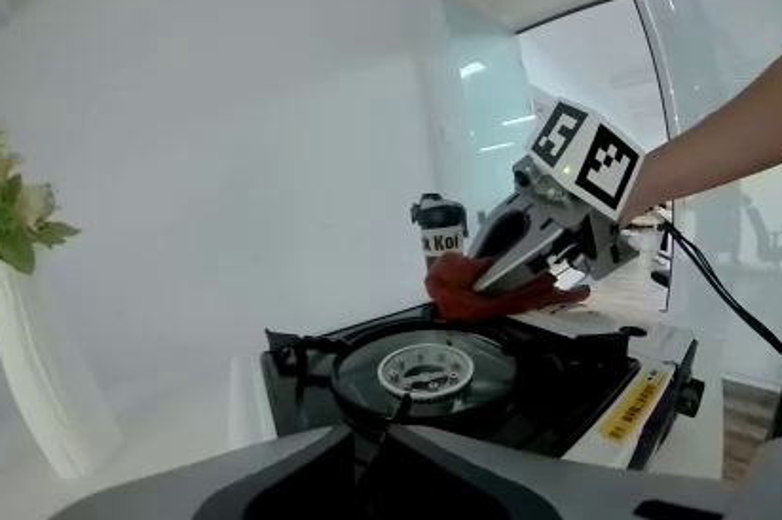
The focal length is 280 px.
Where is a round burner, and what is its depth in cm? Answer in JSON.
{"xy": [428, 365], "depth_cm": 20.9}
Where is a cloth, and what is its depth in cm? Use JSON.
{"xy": [469, 298], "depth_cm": 26.0}
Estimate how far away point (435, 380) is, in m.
0.190
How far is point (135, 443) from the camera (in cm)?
25.0
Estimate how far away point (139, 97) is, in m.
0.655
